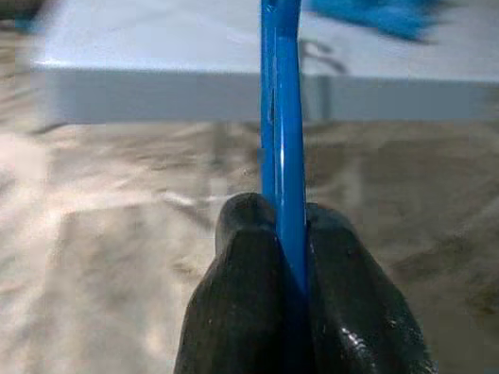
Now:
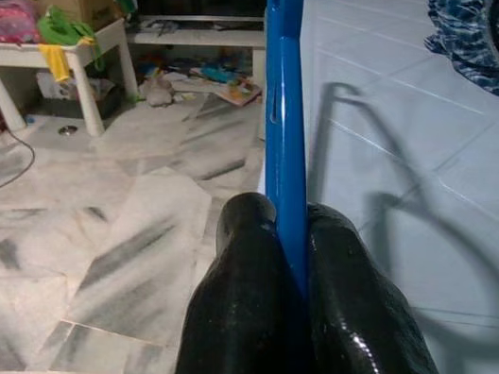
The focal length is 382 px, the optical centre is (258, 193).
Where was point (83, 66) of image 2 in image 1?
out of view
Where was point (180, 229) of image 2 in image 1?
[17, 183]
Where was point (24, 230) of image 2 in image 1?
out of view
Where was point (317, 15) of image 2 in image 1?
out of view
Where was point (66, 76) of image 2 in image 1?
out of view
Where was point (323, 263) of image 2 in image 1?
on the gripper
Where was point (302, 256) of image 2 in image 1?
on the gripper
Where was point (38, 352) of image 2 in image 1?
out of view
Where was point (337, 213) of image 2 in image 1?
on the gripper
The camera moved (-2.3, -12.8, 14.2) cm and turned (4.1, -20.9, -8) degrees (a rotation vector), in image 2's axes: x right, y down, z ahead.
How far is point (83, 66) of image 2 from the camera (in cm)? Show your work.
Match in image 1: out of view, so can't triangulate
Depth by eye ≈ 154.2 cm
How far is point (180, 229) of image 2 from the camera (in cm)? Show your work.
Match in image 1: (17, 183)
Lens distortion: small
Without the rotation = (17, 183) rotated by (-4.1, 20.9, 8) degrees = (183, 190)
Disparity in y = 190 − 229 = -39 px
Pixels from centre = 190 − 193 = -3 px
Depth = (focal length × move down − pixels from centre × move ahead) / disparity = (382 × (-12.8) − (-3) × 14.2) / (-39) = (-4889.6 − (-42.6)) / (-39) = -4847 / (-39) = 124.3 cm
